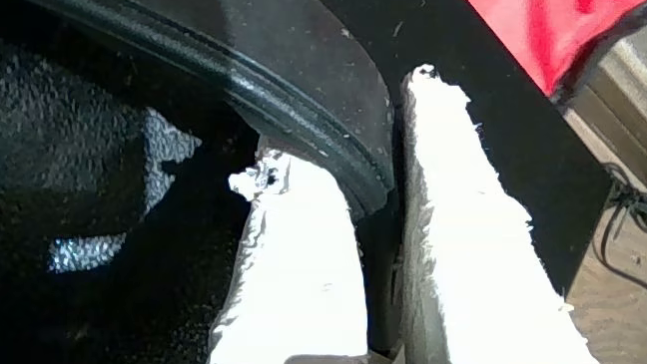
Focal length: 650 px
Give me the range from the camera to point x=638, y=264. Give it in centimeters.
about 62.3 cm
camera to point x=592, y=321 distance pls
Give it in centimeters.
about 60.9 cm
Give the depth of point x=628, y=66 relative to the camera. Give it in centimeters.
about 43.6 cm
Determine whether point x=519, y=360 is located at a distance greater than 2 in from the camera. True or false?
true
